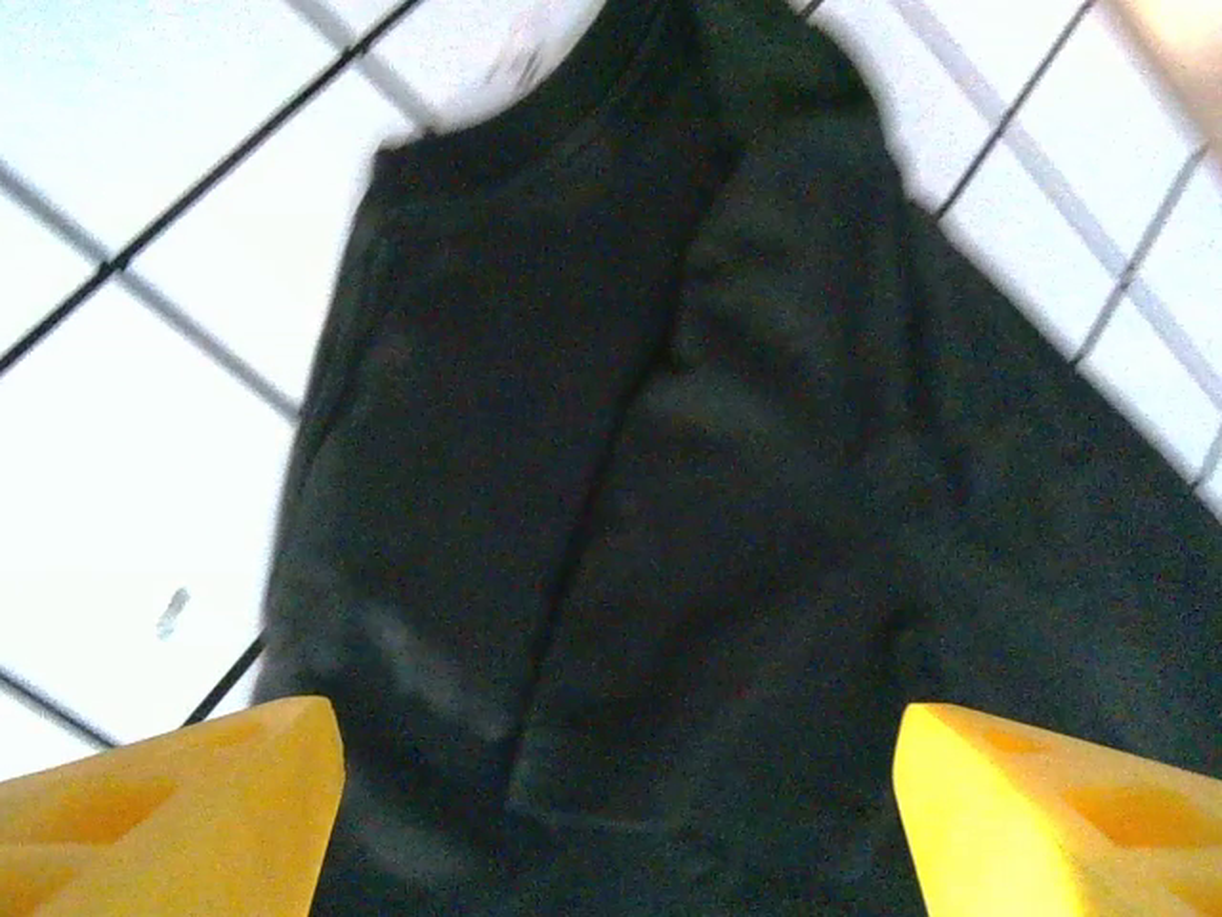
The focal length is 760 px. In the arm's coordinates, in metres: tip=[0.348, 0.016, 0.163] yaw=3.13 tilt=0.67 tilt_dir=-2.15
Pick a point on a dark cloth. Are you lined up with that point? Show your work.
Dark cloth: at (690, 472)
Going straight down, the gripper lands at: (425, 618)
Gap right in the image ≈ 0.092 m
Gap up in the image ≈ 0.047 m
Image right, in the arm's axes = (cos(yaw), sin(yaw)) = (cos(3.13), sin(3.13)) = (-1.000, 0.012)
Image up, in the arm's axes = (-sin(yaw), cos(yaw)) = (-0.012, -1.000)
Move = gap right · image right + gap up · image up = 0.092 · (-1.000, 0.012) + 0.047 · (-0.012, -1.000) = (-0.093, -0.046) m
Target = tip + move = (0.348, 0.016) + (-0.093, -0.046) = (0.255, -0.030) m
Distance to move = √((-0.093)² + (-0.046)²) = 0.104 m
Lined up (within 0.02 m)? 0.104 ≥ 0.02, so no
